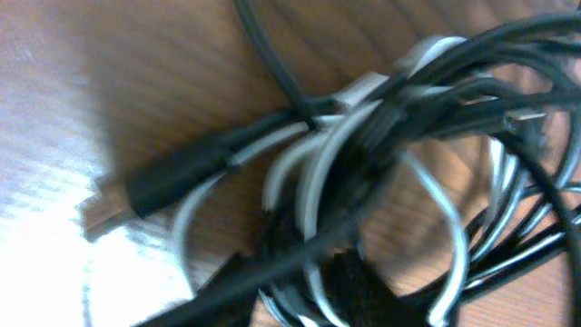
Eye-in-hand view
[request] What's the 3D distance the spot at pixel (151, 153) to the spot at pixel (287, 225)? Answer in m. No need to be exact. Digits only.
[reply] 0.05
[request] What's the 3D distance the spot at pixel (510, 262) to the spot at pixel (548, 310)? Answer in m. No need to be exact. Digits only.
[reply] 0.11
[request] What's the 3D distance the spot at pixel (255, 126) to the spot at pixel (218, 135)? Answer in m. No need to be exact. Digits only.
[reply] 0.01
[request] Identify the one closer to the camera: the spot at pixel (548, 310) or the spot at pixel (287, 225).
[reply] spot at pixel (287, 225)
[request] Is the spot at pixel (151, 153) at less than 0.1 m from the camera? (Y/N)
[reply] Y.
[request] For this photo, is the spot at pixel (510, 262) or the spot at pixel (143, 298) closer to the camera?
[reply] spot at pixel (143, 298)
